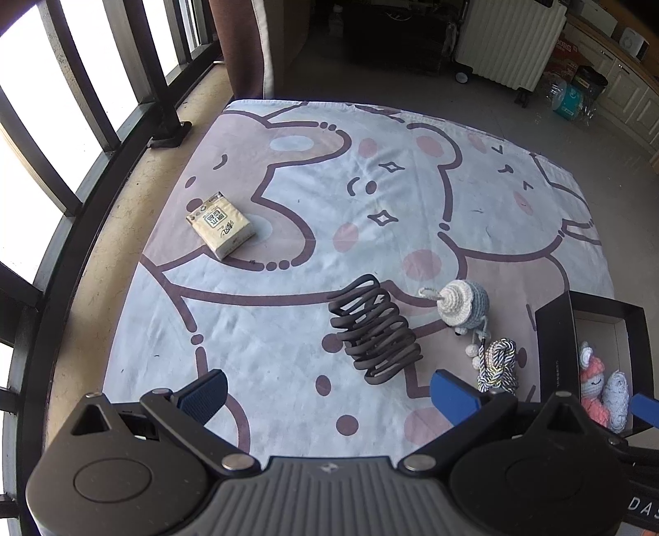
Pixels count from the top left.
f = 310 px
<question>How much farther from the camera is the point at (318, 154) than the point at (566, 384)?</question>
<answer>16.2 centimeters</answer>
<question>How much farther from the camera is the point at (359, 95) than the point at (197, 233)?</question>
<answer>40.7 centimeters</answer>
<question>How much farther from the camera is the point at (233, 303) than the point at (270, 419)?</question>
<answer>4.5 centimeters</answer>
